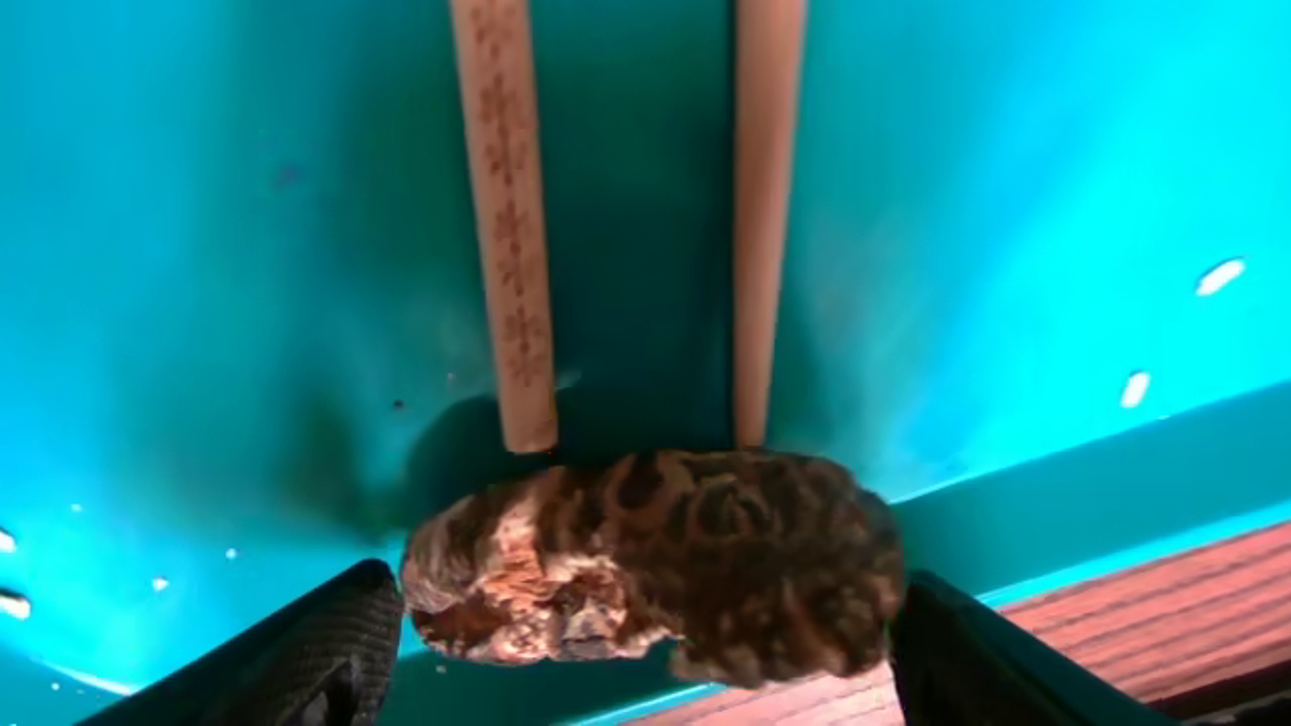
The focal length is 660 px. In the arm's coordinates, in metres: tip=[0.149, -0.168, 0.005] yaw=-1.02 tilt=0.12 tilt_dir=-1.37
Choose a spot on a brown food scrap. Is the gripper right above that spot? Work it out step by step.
Brown food scrap: at (723, 551)
Where the gripper would land: (641, 596)
Gap right in the image ≈ 0.010 m
Gap up in the image ≈ 0.018 m
Image right, in the arm's axes = (cos(yaw), sin(yaw)) = (cos(-1.02), sin(-1.02)) = (0.523, -0.852)
Image up, in the arm's axes = (-sin(yaw), cos(yaw)) = (0.852, 0.523)
Move = gap right × image right + gap up × image up = 0.010 × (0.523, -0.852) + 0.018 × (0.852, 0.523) = (0.021, 0.001) m
Goal = tip + move = (0.149, -0.168) + (0.021, 0.001) = (0.170, -0.167) m
Length of the move = √(0.021² + 0.001²) = 0.021 m
Lined up (within 0.02 m)? 0.021 ≥ 0.02, so no
